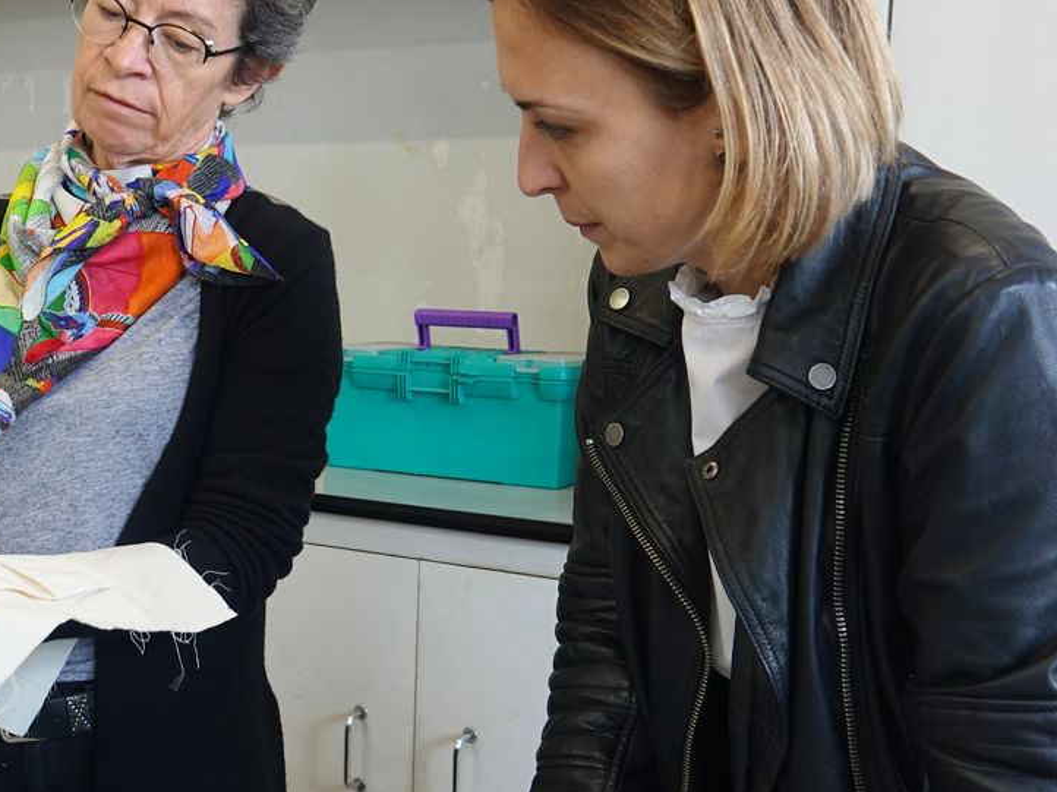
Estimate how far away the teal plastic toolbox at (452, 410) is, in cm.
218.4
